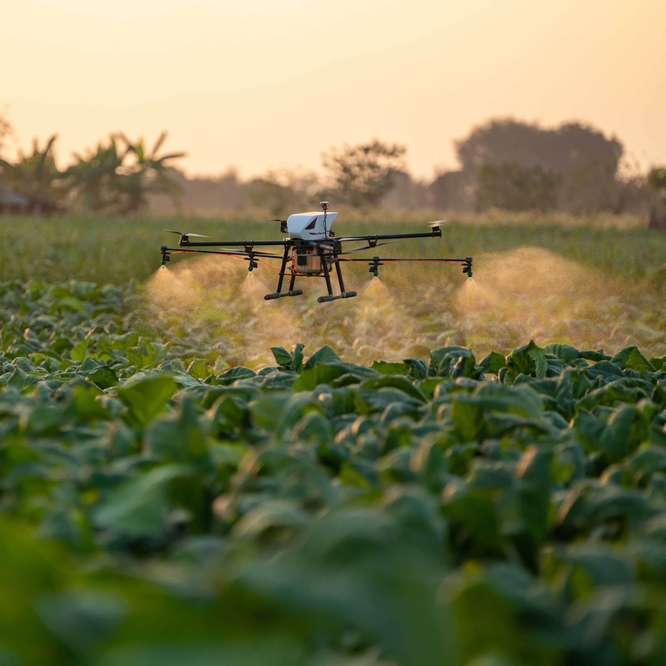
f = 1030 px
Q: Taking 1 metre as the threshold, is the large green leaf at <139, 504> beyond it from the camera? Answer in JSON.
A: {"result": true}
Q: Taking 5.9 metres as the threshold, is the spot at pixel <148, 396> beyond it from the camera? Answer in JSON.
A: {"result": false}
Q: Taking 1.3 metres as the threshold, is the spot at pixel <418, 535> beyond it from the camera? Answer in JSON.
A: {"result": true}
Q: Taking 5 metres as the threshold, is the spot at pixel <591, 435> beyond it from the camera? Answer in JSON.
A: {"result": false}
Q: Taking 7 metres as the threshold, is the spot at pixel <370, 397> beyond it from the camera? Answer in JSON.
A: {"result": false}
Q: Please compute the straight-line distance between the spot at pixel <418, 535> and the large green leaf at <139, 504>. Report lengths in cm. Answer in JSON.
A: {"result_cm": 82}
